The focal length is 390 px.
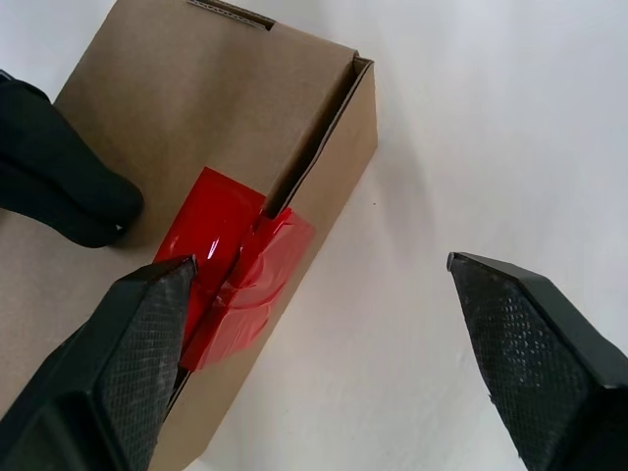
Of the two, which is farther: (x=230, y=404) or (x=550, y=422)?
(x=230, y=404)

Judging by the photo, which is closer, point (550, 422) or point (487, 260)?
point (550, 422)

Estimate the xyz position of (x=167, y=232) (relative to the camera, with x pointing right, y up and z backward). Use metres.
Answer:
(-0.040, 0.001, -0.112)

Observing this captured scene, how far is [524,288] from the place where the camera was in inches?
2.80

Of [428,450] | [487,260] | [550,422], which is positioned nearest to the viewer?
[550,422]

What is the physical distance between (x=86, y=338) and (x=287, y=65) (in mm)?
89

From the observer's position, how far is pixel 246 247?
0.347 ft

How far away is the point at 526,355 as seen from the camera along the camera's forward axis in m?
0.069

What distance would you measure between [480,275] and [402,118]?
0.098 m

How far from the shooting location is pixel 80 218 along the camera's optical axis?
0.101m

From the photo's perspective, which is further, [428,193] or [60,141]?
[428,193]

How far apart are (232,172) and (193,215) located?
1.6cm

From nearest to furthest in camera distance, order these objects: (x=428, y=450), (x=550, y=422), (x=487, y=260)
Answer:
(x=550, y=422) → (x=487, y=260) → (x=428, y=450)

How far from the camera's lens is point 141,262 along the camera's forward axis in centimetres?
11.2

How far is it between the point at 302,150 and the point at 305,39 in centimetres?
3.4

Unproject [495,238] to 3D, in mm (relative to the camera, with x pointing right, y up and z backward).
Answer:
(71, -1, -145)

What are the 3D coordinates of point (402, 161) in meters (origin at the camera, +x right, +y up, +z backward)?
(0.040, 0.031, -0.160)

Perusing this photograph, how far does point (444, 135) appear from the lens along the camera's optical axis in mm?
158

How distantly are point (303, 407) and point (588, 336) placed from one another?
0.378 ft

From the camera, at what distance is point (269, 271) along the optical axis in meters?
0.120

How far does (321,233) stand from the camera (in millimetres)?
149

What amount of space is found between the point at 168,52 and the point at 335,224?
0.287 feet

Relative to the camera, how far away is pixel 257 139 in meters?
0.111
